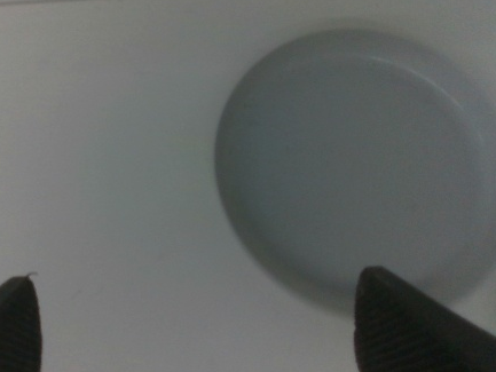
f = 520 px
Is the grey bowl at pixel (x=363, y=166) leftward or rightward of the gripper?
right
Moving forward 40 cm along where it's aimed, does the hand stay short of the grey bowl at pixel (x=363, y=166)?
no
